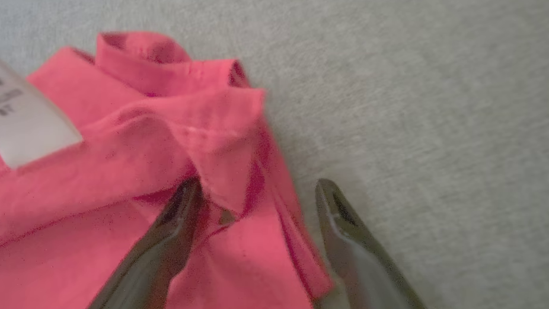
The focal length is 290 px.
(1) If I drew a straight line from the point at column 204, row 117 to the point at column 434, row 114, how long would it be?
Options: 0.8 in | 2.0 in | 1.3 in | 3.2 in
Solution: 3.2 in
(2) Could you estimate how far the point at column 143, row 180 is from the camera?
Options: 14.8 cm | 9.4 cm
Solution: 9.4 cm
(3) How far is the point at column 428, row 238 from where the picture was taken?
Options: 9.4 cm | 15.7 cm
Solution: 9.4 cm
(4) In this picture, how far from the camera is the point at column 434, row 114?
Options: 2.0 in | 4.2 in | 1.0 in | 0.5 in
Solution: 4.2 in
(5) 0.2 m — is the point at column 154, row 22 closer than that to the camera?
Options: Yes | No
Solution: Yes
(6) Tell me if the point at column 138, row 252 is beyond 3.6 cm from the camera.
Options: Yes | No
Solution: Yes
